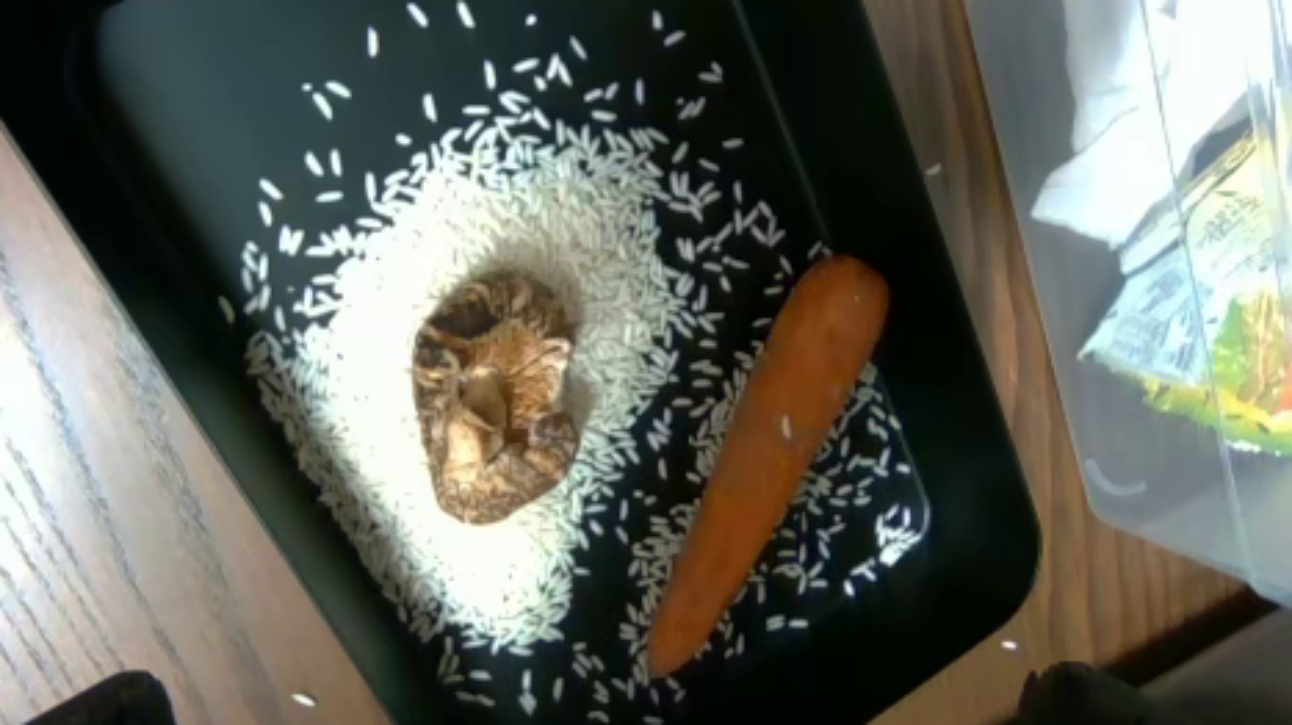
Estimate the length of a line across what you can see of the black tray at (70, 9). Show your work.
Real size ≈ 19.6 cm
Opposite edges: (226, 464), (870, 45)
Size in the image = √((870 - 226)² + (464 - 45)²) = 768 px
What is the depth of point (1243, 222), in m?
0.22
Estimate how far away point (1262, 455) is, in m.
0.25
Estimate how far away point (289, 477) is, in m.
0.24
